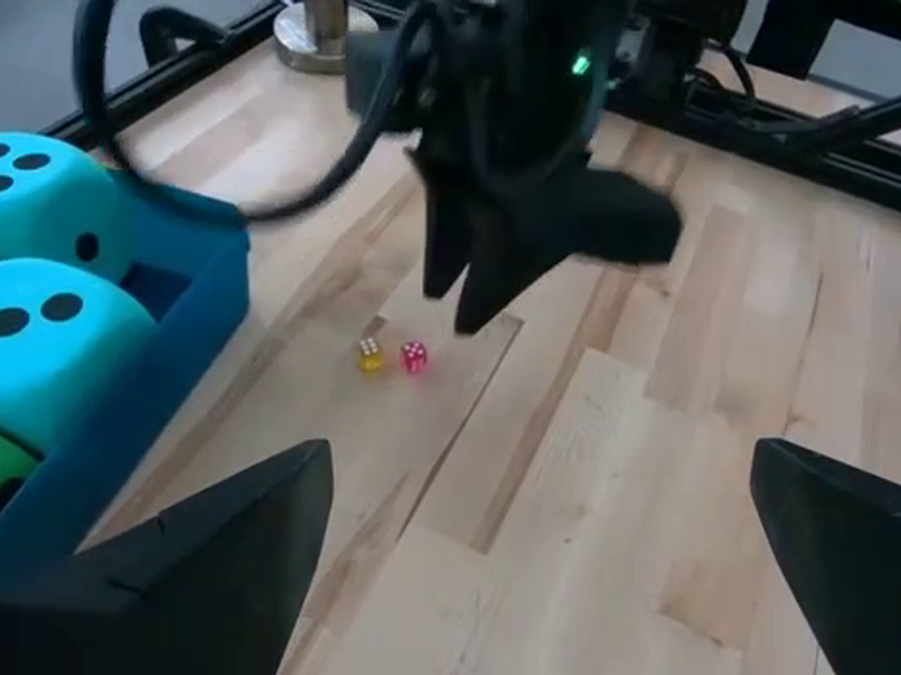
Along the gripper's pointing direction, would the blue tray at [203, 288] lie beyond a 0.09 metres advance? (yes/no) Yes
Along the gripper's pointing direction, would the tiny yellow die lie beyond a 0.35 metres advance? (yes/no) No
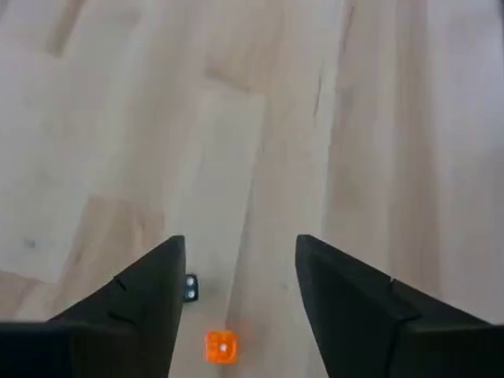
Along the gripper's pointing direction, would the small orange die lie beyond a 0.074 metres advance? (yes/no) No
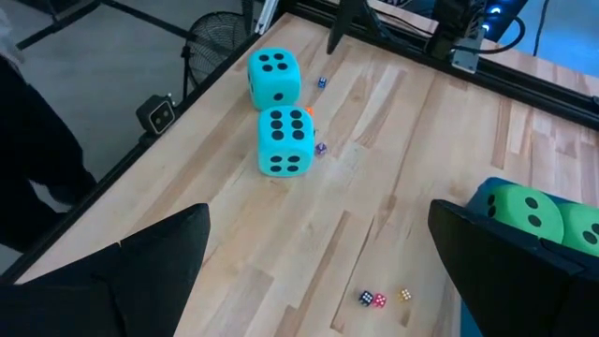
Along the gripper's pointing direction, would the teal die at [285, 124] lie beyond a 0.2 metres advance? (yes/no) Yes
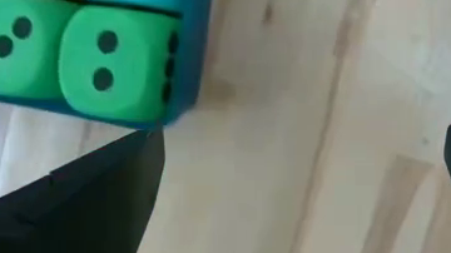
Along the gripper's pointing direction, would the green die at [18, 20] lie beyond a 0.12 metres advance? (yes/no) Yes
